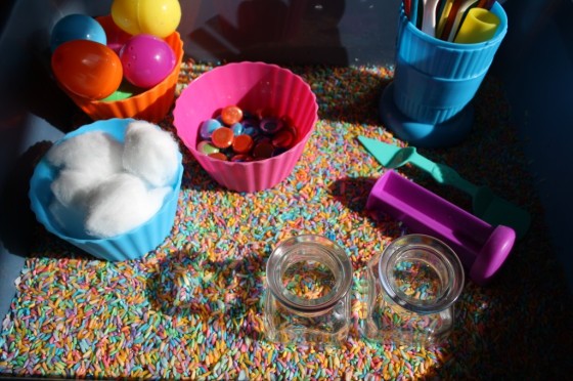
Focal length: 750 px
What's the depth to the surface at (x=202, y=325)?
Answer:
43.8cm
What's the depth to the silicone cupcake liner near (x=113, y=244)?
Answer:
43.2cm
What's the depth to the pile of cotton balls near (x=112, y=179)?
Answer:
43.3cm
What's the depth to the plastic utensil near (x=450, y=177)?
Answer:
48.6cm
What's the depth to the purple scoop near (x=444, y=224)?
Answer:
45.9cm
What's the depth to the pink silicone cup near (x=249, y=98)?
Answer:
51.7cm
